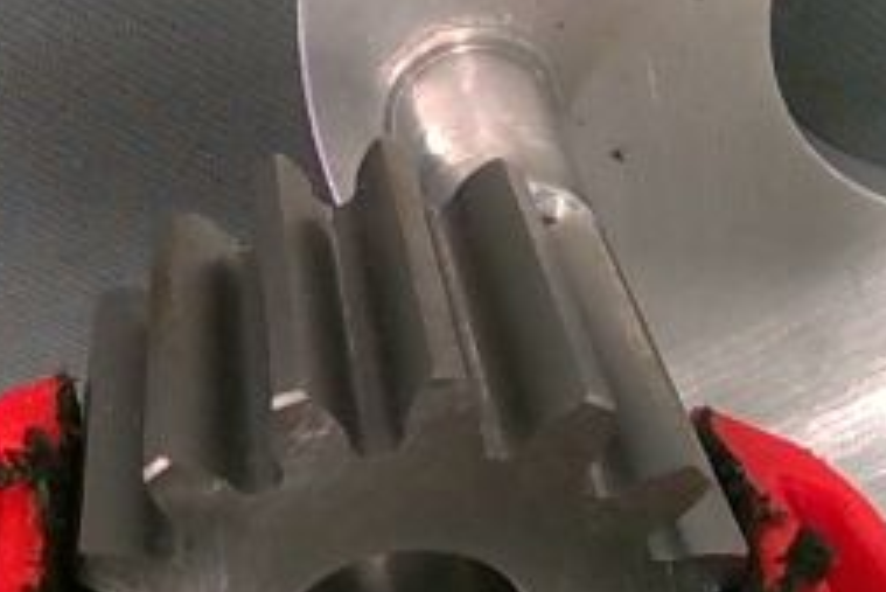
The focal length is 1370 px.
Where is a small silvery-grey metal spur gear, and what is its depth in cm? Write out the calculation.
Pixel: (404, 502)
Endpoints: (82, 539), (690, 438)
Size in the image = sqrt((690 - 82)^2 + (539 - 438)^2) = 616 px
Real size: about 3.5 cm
Depth = focal length * real size / size in the image = 1370 * 3.5 / 616 = 7.8 cm
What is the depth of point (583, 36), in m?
0.124
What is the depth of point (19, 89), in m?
0.133
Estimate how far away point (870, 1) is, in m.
0.129
